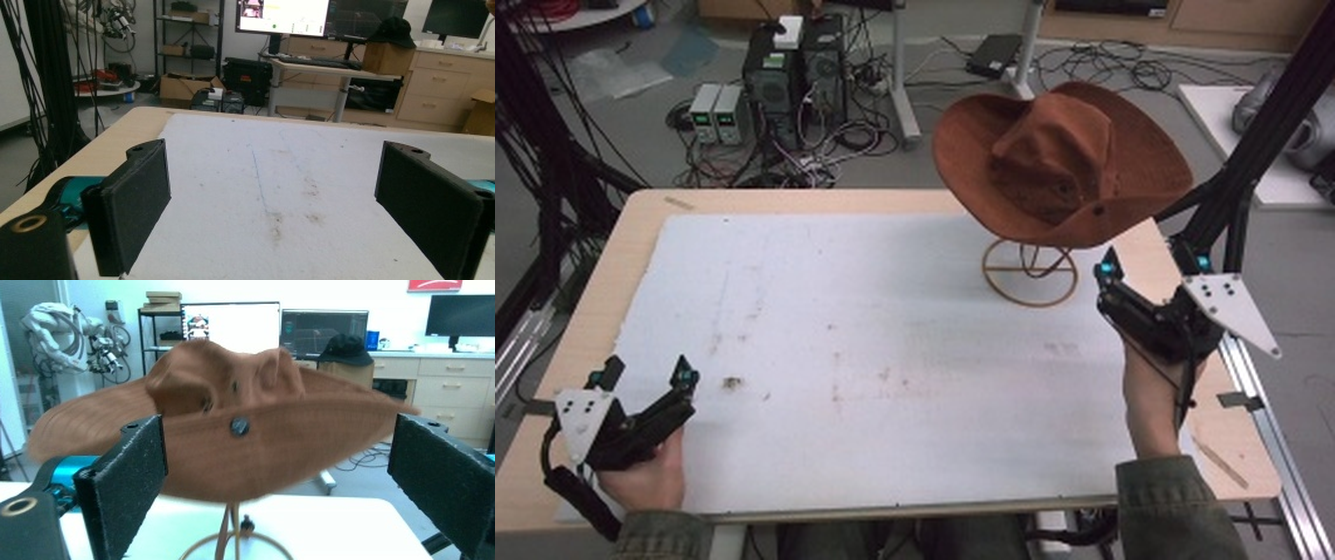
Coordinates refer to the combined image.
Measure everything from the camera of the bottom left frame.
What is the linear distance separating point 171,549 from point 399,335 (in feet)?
9.786

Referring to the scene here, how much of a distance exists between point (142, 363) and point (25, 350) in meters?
1.070

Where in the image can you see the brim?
(246, 449)

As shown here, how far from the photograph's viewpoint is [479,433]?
2.463 meters

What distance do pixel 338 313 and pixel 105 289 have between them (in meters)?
2.612

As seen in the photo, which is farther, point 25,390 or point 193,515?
point 25,390

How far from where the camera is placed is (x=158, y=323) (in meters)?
3.246

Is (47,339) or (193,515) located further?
(47,339)

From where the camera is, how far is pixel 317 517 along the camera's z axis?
0.469m

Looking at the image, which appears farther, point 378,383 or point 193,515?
point 378,383

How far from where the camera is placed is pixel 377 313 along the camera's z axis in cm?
264.9

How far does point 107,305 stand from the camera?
303.1cm

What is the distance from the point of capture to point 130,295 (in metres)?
2.977

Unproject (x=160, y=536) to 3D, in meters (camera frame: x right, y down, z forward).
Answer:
(-0.131, 0.176, 0.411)

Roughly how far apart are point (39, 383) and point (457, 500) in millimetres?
3394

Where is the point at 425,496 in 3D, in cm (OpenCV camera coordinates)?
(5.5, 2.4, 8.4)

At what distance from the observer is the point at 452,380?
2.385 meters

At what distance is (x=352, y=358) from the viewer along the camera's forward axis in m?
1.449
